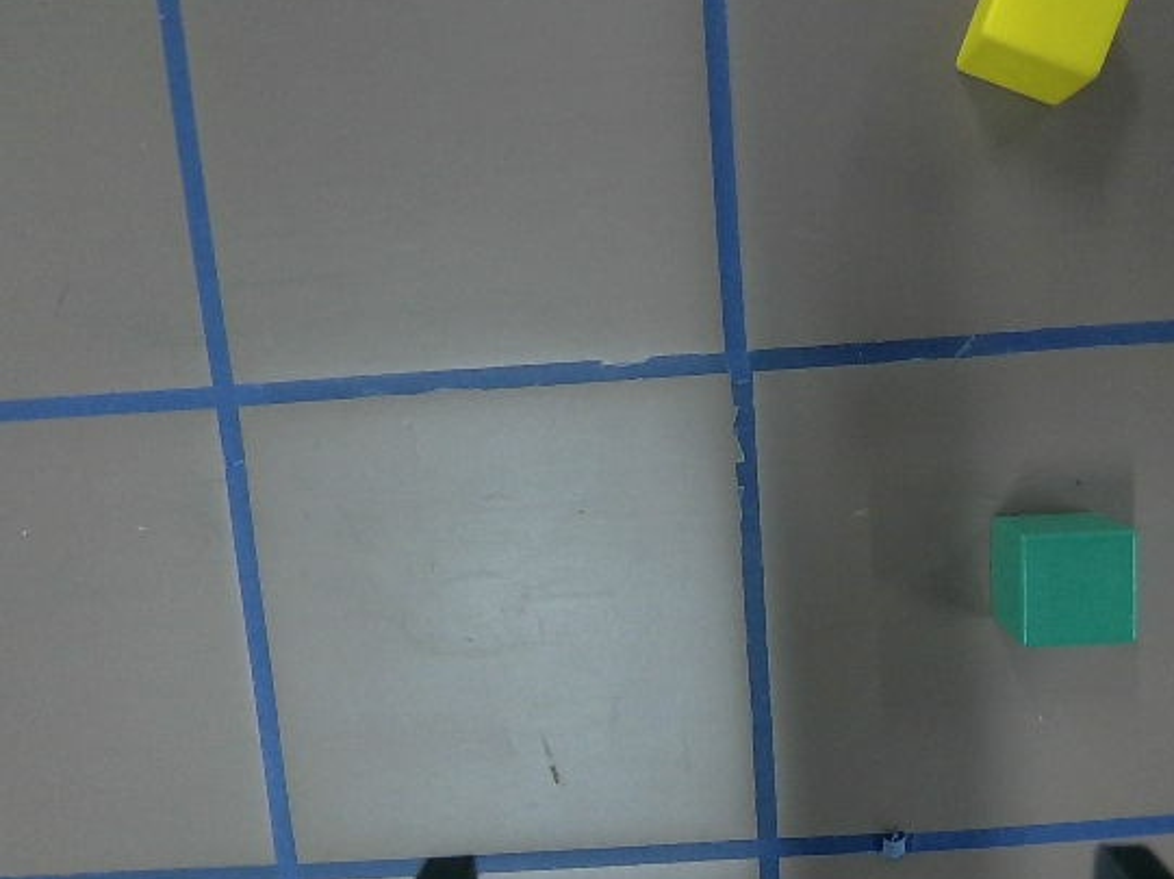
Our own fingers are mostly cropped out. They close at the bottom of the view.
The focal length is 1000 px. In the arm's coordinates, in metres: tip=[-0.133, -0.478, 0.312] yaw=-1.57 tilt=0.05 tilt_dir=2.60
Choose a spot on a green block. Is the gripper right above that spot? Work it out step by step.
Green block: at (1064, 567)
Going straight down, the gripper lands at: (743, 535)
Offset right in the image ≈ 0.135 m
Offset up in the image ≈ -0.008 m
Image right, in the arm's axes = (cos(yaw), sin(yaw)) = (cos(-1.57), sin(-1.57)) = (0.001, -1.000)
Image up, in the arm's axes = (-sin(yaw), cos(yaw)) = (1.000, 0.001)
Move = offset right × image right + offset up × image up = 0.135 × (0.001, -1.000) + (-0.008) × (1.000, 0.001) = (-0.008, -0.135) m
Goal = tip + move = (-0.133, -0.478) + (-0.008, -0.135) = (-0.141, -0.613) m
Distance to move = √((-0.008)² + (-0.135)²) = 0.135 m
Lined up (within 0.02 m)? 0.135 ≥ 0.02, so no
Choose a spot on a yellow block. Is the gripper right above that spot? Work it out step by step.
Yellow block: at (1038, 42)
Going straight down, the gripper lands at: (743, 535)
Offset right in the image ≈ 0.116 m
Offset up in the image ≈ 0.203 m
Image right, in the arm's axes = (cos(yaw), sin(yaw)) = (cos(-1.57), sin(-1.57)) = (0.001, -1.000)
Image up, in the arm's axes = (-sin(yaw), cos(yaw)) = (1.000, 0.001)
Move = offset right × image right + offset up × image up = 0.116 × (0.001, -1.000) + 0.203 × (1.000, 0.001) = (0.203, -0.116) m
Goal = tip + move = (-0.133, -0.478) + (0.203, -0.116) = (0.070, -0.594) m
Distance to move = √(0.203² + (-0.116)²) = 0.234 m
Lined up (within 0.02 m)? 0.234 ≥ 0.02, so no
